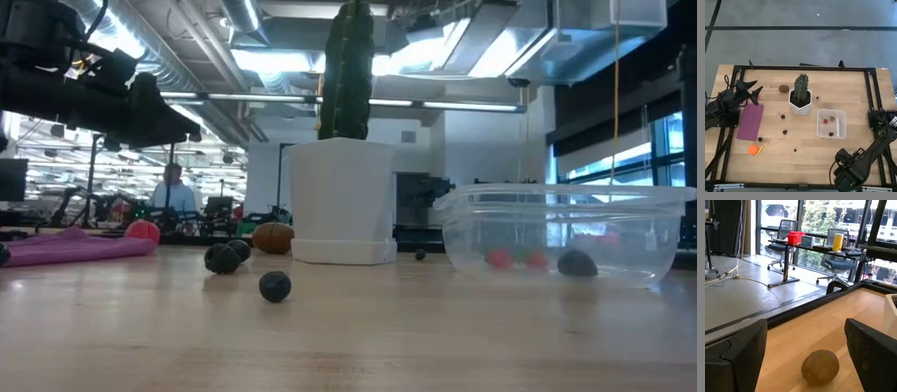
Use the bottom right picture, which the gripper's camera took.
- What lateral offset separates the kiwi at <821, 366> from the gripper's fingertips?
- Right: 3.7 centimetres
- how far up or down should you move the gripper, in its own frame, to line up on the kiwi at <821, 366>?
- Down: 13.2 centimetres
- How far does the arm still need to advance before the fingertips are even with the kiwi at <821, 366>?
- Roughly 11.5 centimetres
